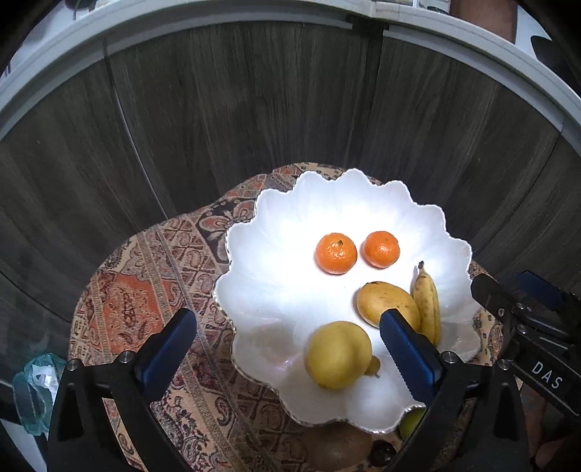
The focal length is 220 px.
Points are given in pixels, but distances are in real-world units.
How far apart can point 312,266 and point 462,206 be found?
307 mm

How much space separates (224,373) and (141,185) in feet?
0.974

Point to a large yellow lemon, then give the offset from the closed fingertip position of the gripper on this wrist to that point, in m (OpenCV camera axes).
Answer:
(338, 355), offset (0.040, 0.051, 0.028)

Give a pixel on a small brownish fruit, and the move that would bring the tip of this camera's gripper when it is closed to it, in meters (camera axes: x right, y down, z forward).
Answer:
[373, 366], offset (0.083, 0.081, 0.052)

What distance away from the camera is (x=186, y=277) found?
256 millimetres

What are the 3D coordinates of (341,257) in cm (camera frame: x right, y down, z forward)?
(5.7, 1.2, 23.6)

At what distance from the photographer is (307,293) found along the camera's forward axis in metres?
0.244

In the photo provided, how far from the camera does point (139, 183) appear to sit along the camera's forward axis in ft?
0.935

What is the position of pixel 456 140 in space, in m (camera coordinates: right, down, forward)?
(0.281, -0.176, 0.261)

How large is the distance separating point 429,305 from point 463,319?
4.7cm

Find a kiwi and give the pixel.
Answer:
(338, 448)

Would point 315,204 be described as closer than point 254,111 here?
Yes

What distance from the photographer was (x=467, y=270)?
0.661 feet

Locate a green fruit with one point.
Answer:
(412, 421)

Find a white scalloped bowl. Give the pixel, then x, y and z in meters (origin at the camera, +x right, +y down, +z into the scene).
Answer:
[276,290], at (-0.012, 0.047, 0.237)

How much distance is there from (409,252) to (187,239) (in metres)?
0.300

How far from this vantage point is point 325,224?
281 millimetres

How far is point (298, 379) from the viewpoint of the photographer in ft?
0.562

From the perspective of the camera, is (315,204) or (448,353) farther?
(315,204)

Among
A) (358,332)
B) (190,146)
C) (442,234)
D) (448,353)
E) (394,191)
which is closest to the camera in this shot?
(448,353)

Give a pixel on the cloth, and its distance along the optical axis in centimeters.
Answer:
(138,301), 23.2 centimeters

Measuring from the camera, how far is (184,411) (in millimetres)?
164

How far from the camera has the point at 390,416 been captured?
12.6 centimetres
